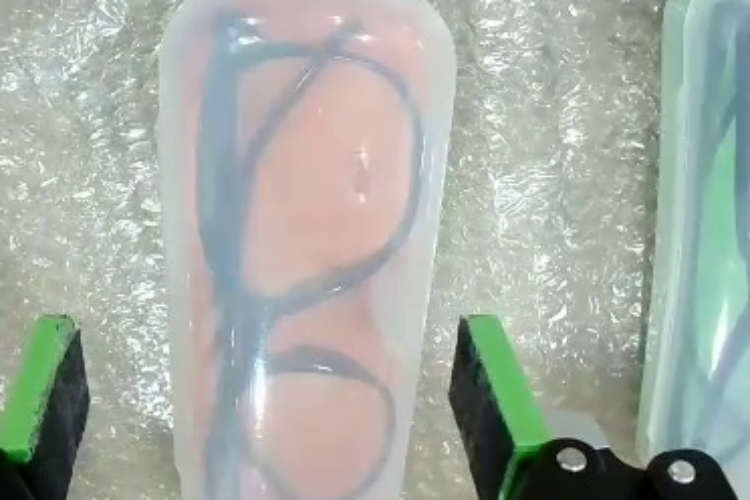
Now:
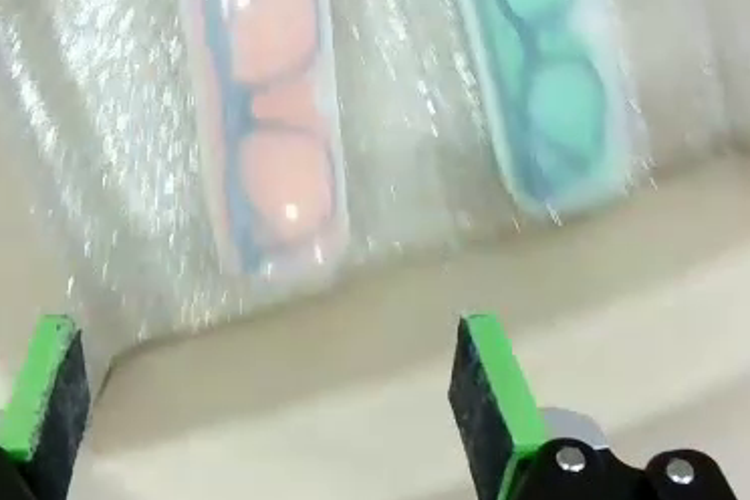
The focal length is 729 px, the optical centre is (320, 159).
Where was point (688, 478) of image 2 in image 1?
on the gripper
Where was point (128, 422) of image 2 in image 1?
out of view
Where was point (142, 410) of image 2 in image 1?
out of view
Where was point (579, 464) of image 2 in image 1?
on the gripper
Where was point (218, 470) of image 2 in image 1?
out of view
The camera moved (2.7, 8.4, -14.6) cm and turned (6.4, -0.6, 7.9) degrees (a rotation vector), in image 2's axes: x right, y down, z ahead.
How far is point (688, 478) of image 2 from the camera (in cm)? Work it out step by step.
Same point in image 1: it moves with the camera, so can't triangulate
Estimated depth ≈ 9.4 cm
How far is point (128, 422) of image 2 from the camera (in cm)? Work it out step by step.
Same point in image 1: out of view, so can't triangulate
Estimated depth ≈ 29.8 cm
